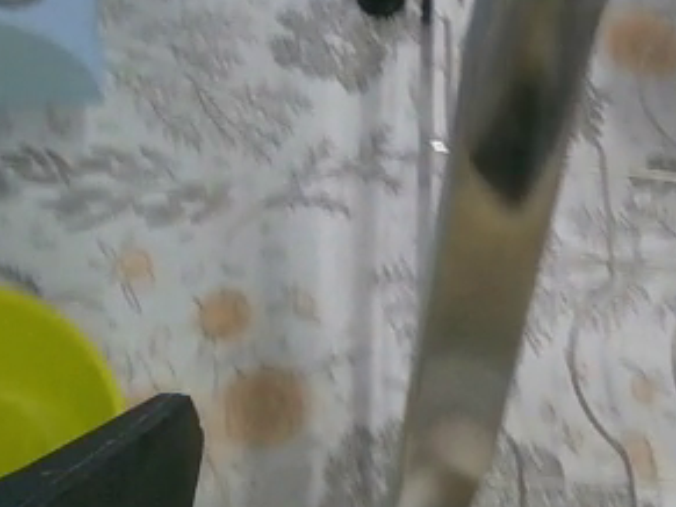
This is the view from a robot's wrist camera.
* **depth separation the point at [166, 415] to the point at [533, 452] (cm):** 23
* **depth separation the point at [505, 298] to the point at [351, 3] (cm):** 29
* **the point at [426, 224] camera depth (cm):** 41
* **depth reading for the point at [305, 326] (cm):** 38
* **the point at [105, 252] z-depth (cm):** 39
